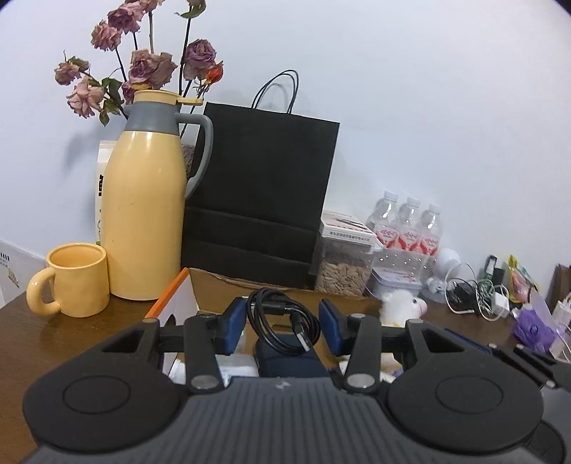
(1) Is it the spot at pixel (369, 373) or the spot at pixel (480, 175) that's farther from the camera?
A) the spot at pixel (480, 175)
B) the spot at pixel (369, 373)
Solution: A
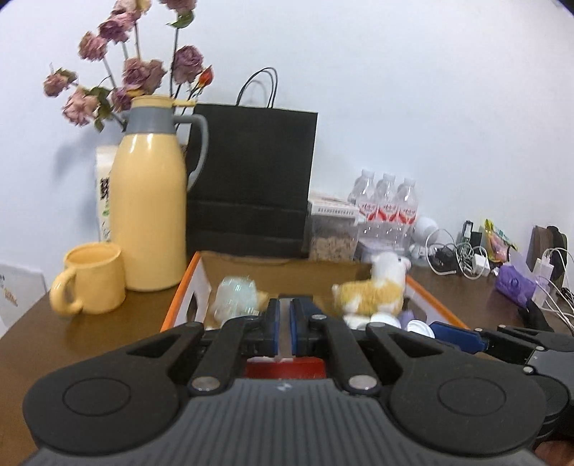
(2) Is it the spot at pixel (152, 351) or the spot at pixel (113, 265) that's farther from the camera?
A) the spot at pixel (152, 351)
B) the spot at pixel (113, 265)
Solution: B
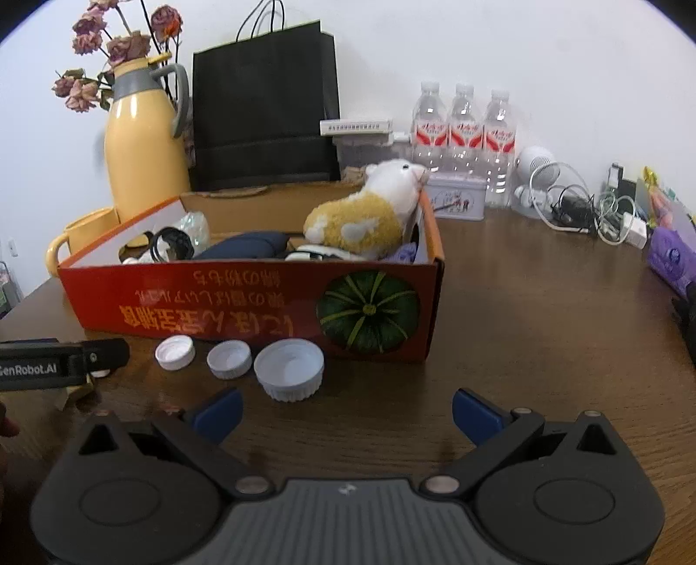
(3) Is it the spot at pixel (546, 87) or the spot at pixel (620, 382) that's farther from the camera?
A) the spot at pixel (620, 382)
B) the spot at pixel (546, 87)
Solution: B
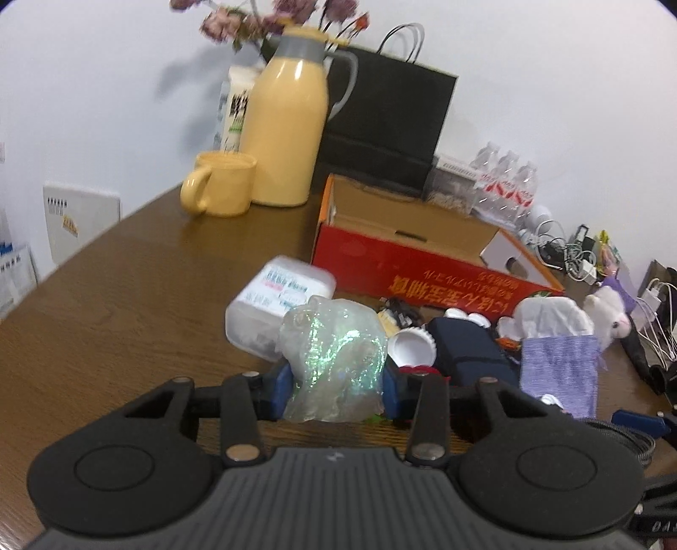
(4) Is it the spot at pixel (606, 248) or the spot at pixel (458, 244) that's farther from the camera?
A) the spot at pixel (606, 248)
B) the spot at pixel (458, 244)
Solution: A
